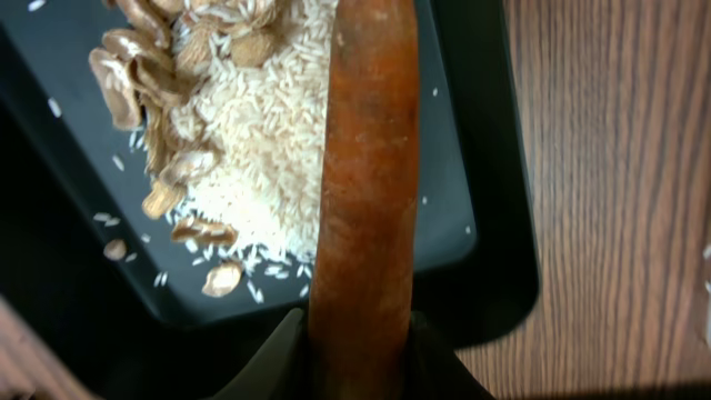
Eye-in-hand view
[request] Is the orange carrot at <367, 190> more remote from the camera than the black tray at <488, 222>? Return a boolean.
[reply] False
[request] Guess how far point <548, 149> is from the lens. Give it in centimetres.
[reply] 14.5 centimetres.
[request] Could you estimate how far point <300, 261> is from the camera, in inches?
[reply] 6.5 inches.
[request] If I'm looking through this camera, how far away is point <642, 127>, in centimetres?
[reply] 14.0 centimetres.
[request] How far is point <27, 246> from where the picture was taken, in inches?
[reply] 5.5 inches.
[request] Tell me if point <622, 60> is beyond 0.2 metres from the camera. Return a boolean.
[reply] False
